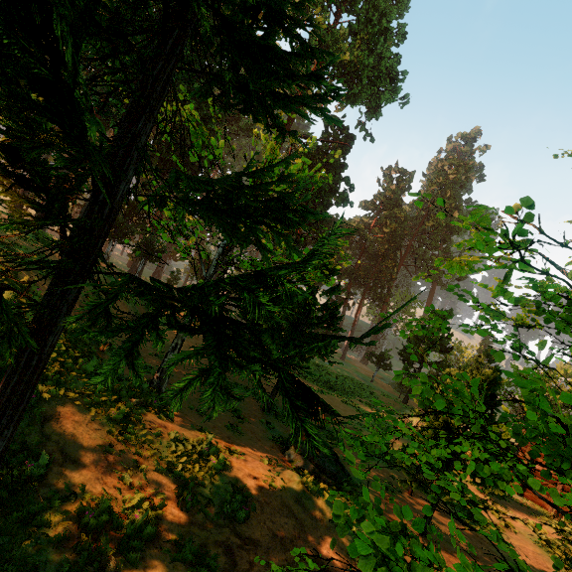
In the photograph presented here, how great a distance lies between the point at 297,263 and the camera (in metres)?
2.92

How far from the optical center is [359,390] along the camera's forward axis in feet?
110

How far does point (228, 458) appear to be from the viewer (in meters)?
9.06

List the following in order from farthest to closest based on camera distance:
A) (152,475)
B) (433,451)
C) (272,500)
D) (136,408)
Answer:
(136,408) > (272,500) > (152,475) > (433,451)

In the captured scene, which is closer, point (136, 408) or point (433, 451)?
point (433, 451)

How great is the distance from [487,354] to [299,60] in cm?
3181

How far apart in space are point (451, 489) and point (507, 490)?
4132 millimetres

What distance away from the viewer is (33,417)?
6.98 meters

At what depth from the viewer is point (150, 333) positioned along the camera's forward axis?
2.93 metres

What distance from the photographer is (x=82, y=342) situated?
38.5ft

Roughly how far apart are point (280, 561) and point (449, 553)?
7490 millimetres

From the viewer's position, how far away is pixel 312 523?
7895mm

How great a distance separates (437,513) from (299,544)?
9.06 meters

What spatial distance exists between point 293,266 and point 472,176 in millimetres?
80145

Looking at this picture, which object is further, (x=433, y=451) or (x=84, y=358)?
(x=84, y=358)

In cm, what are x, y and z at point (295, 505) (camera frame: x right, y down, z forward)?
(24, 577, 818)

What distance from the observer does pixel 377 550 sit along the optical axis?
2.80 metres

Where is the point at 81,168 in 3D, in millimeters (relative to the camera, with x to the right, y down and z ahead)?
(-3978, -2280, 6103)

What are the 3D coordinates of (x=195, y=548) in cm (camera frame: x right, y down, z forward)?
(-179, 517, 604)

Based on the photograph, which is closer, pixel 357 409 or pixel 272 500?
pixel 272 500

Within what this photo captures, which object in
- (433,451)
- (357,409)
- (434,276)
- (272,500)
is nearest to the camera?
(433,451)

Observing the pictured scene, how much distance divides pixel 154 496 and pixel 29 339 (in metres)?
5.16

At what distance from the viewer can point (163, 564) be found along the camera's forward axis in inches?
217
